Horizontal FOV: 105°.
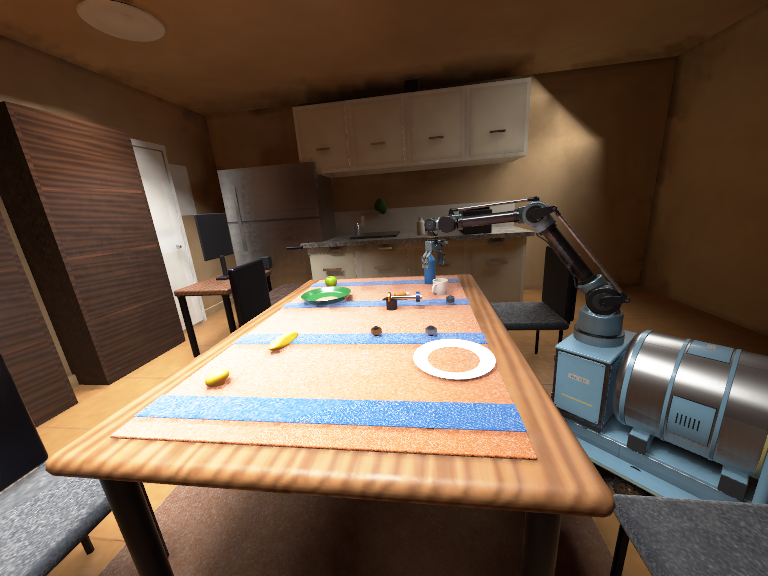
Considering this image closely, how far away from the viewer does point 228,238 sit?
3.156 meters

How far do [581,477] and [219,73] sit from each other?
401.2 centimetres

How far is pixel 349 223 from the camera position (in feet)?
14.096

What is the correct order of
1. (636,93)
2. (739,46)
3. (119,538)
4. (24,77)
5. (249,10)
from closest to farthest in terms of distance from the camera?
(119,538) → (249,10) → (24,77) → (739,46) → (636,93)

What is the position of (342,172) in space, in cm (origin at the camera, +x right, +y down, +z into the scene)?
(-50.6, -140.9, 359.4)

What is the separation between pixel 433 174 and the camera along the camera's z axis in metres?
3.965

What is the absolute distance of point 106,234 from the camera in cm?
250.1

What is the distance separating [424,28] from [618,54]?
7.607ft

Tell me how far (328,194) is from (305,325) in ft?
9.672

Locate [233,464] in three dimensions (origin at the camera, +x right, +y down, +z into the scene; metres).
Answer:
(-0.342, 0.401, 0.669)

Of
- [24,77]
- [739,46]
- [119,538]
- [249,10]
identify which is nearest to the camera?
[119,538]

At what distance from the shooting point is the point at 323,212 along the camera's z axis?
3756 mm

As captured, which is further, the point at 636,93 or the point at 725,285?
the point at 636,93

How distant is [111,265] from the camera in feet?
8.313

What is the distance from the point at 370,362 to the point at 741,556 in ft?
3.337

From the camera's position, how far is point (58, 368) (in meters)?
2.151

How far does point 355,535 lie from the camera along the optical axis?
1200 mm

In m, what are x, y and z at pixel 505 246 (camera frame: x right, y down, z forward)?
(1.404, -0.480, 3.406)

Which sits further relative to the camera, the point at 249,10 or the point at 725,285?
the point at 725,285

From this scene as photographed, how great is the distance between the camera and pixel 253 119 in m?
4.073

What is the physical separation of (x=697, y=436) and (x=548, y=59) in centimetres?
369.8

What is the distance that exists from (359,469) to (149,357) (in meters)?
3.151

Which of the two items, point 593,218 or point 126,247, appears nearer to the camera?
point 126,247
